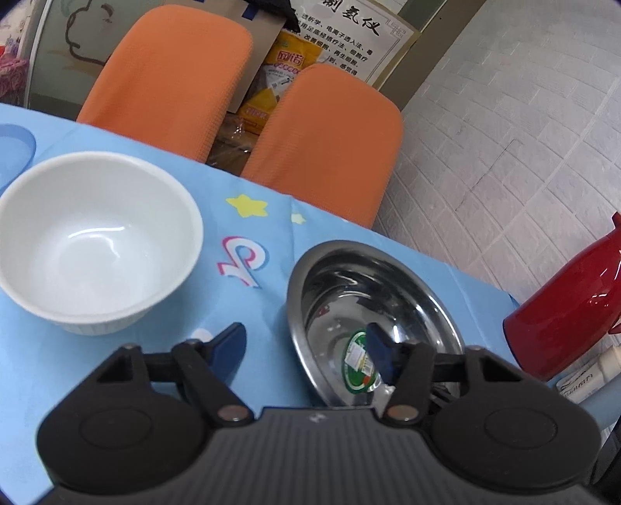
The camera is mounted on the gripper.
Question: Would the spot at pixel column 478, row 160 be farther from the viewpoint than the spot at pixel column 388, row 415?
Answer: Yep.

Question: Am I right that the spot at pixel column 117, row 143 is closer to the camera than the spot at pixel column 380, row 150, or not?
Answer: Yep.

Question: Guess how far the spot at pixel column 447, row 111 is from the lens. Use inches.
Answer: 31.8

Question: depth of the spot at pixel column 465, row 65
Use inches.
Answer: 29.8

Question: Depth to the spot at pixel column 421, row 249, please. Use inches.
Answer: 30.2

